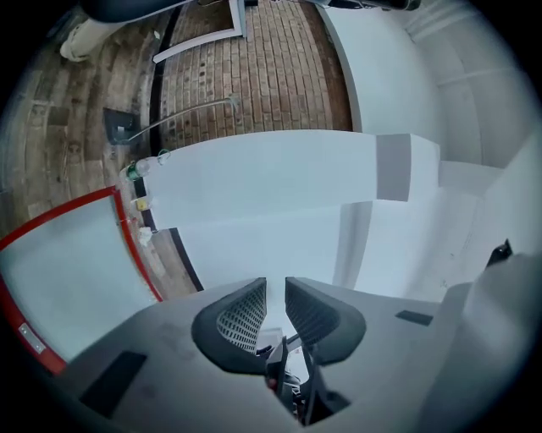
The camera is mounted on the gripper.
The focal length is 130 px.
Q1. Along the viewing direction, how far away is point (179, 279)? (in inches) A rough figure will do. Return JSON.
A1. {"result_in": 34}

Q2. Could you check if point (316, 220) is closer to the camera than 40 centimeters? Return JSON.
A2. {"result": false}

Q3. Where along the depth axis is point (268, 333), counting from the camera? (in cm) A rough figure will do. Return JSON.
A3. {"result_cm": 131}

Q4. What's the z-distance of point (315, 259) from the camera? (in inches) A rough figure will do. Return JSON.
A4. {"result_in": 39}

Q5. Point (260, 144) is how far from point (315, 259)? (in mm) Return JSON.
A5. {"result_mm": 921}

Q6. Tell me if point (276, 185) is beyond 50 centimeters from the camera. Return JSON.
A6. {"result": true}

